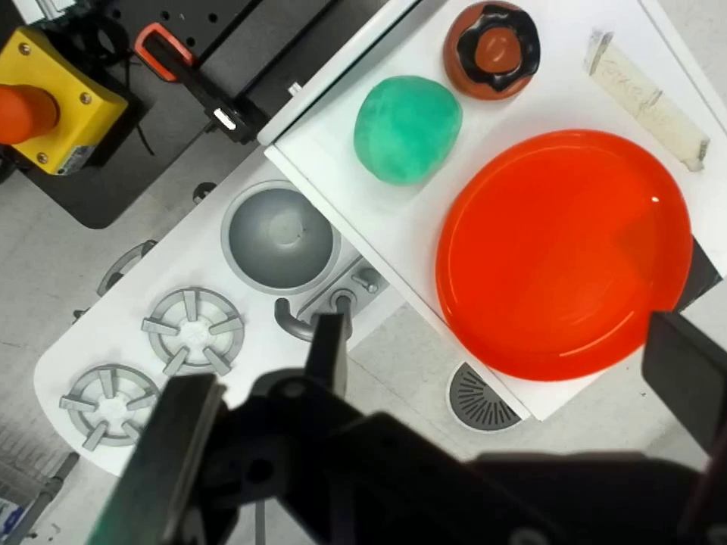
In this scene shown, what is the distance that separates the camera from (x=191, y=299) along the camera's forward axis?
2.606 ft

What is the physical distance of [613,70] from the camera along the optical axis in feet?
1.20

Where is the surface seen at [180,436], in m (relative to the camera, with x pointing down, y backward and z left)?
(0.029, -0.101, 0.032)

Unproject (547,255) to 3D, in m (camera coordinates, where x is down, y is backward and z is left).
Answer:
(-0.012, -0.396, -0.134)

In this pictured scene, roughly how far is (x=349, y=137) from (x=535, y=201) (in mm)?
137

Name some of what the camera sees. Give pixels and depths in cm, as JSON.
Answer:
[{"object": "smooth white cabinet", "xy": [375, 219], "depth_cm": 39.1}]

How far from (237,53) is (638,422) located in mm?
1440

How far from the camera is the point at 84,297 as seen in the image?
1283 mm

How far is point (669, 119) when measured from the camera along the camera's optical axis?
0.37m

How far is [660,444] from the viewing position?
58.60 inches

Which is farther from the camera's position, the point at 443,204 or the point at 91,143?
the point at 91,143

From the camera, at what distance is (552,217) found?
1.273ft

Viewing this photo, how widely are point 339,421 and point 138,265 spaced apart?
75.8cm

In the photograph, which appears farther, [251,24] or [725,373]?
[251,24]

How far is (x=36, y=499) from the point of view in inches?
49.33

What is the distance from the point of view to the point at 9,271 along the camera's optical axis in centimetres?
125.8

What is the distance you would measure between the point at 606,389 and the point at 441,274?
1231 mm

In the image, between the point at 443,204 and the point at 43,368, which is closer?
the point at 443,204
